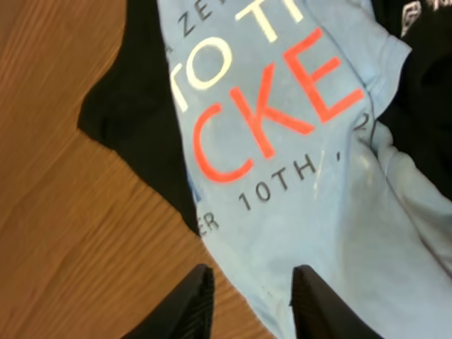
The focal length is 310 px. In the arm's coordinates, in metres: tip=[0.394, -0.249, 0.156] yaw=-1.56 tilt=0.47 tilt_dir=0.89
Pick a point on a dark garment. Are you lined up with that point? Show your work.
Dark garment: pixel (127, 119)
Going straight down, the gripper lands at: (320, 193)
Gap right in the image: about -0.182 m
Gap up in the image: about 0.053 m
Image right, in the arm's axes = (cos(yaw), sin(yaw)) = (cos(-1.56), sin(-1.56)) = (0.011, -1.000)
Image up, in the arm's axes = (-sin(yaw), cos(yaw)) = (1.000, 0.011)
Move = gap right * image right + gap up * image up = -0.182 * (0.011, -1.000) + 0.053 * (1.000, 0.011) = (0.051, 0.183) m
Target = tip + move = (0.394, -0.249) + (0.051, 0.183) = (0.445, -0.066) m
Distance to move = sqrt(0.051^2 + 0.183^2) = 0.190 m
Lined up (within 0.02 m)? 0.190 >= 0.02, so no
